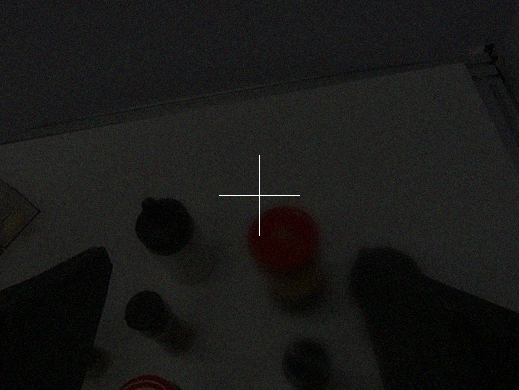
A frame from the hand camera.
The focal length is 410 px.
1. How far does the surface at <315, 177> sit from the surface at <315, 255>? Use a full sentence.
A straight line from the surface at <315, 255> to the surface at <315, 177> would be 21.3 cm long.
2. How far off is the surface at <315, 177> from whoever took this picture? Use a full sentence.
Along the camera's viewing axis, the surface at <315, 177> is 57.1 cm out.
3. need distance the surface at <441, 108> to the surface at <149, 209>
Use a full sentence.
The distance of the surface at <441, 108> from the surface at <149, 209> is about 43.6 cm.
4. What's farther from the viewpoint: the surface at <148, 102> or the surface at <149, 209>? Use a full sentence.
Comparing how far the surface at <148, 102> and the surface at <149, 209> are from the camera, the farther is the surface at <148, 102>.
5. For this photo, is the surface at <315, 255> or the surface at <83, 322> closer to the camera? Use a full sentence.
Of the two, the surface at <315, 255> and the surface at <83, 322>, the one nearest the camera is the surface at <83, 322>.
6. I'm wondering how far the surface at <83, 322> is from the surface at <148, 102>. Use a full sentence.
The real-world distance between the surface at <148, 102> and the surface at <83, 322> is approximately 67.1 cm.
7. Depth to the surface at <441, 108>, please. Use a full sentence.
The surface at <441, 108> has a depth from the camera of 60.0 cm.
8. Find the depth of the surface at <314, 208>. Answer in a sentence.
The distance from the camera to the surface at <314, 208> comes out to 54.5 cm.
